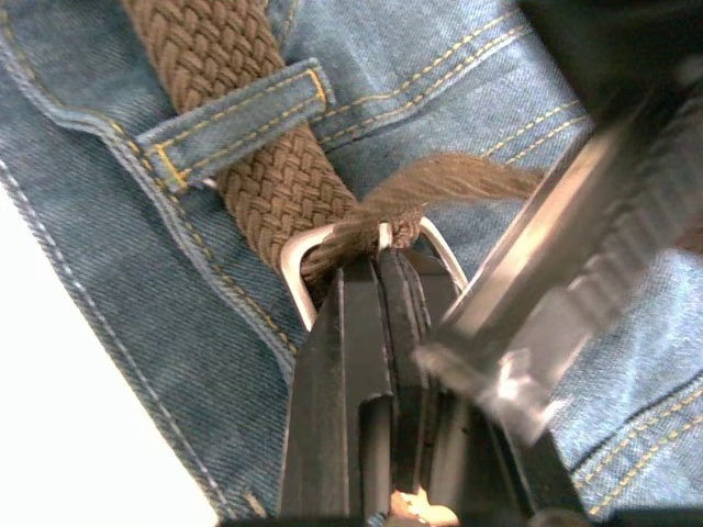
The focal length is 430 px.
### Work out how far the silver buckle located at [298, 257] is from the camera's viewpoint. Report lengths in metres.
0.093 m.

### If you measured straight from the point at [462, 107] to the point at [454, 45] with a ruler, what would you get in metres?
0.020 m.

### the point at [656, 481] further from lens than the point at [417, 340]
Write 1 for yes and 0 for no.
1

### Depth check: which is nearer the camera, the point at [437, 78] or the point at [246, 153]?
The point at [246, 153].

